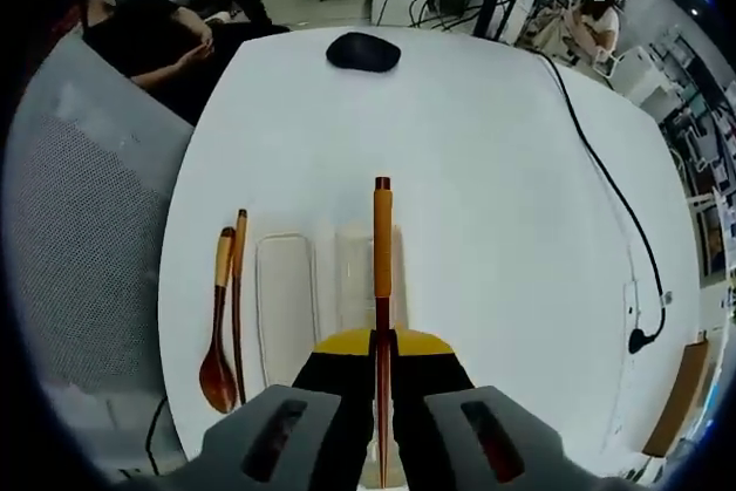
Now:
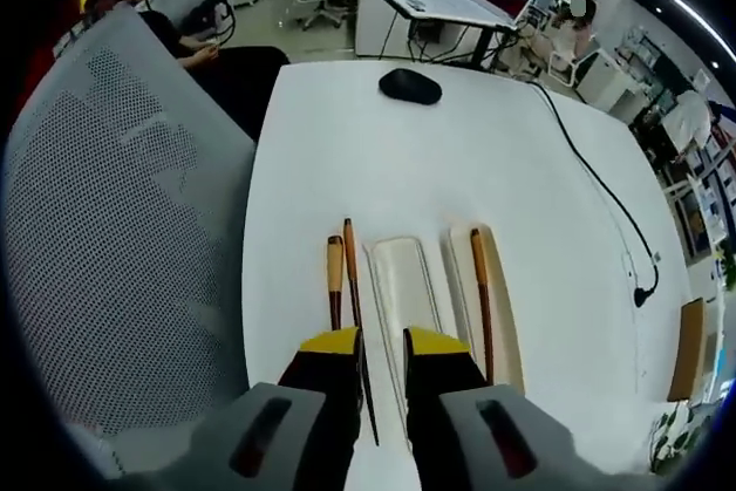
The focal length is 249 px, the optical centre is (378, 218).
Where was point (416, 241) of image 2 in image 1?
[304, 240]
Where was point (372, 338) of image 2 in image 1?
[249, 334]
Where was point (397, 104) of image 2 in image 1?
[345, 74]
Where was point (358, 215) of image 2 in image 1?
[256, 204]
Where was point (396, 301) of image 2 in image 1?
[275, 307]
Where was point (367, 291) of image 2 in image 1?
[249, 289]
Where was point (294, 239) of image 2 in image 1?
[199, 226]
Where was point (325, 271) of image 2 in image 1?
[214, 264]
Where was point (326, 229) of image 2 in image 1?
[226, 217]
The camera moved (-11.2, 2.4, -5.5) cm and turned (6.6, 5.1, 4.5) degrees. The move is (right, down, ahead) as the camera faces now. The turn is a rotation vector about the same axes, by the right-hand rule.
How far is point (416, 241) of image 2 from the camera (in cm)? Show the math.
In image 1: (304, 240)
Lens distortion: small
Corrected for the turn = (304, 240) rotated by (-6.6, -5.1, -4.5) degrees = (281, 277)
Disparity in x = 281 − 416 = -135 px
Pixels from centre = 281 − 378 = -97 px
Depth = (focal length × move right − pixels from centre × move ahead) ÷ disparity = (249 × (-11.2) − (-97) × (-5.5)) ÷ (-135) = (-2788.8 − 533.5) ÷ (-135) = -3322.3 ÷ (-135) = 24.6 cm
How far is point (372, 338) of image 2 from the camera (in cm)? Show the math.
In image 1: (249, 334)
Lens distortion: too large to triangulate
Depth ≈ 20.5 cm
